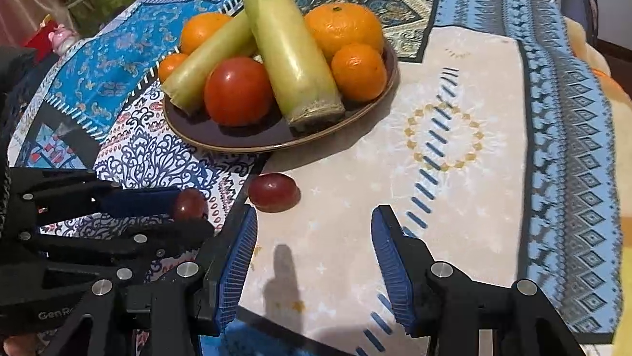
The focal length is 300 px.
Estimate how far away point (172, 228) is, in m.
0.139
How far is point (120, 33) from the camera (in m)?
0.341
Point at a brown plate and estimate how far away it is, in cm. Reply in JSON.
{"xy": [268, 136], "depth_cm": 19.0}
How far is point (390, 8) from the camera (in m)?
0.307
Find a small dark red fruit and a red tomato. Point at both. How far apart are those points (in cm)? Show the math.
Small dark red fruit: at (271, 192), depth ≈ 16.1 cm
Red tomato: at (238, 92), depth ≈ 17.8 cm
Offset in the image plane ≈ 6.2 cm
Depth offset = 17.8 - 16.1 = 1.7 cm
Total distance = sqrt(offset in the image plane^2 + depth offset^2) = sqrt(6.2^2 + 1.7^2) = 6.4 cm
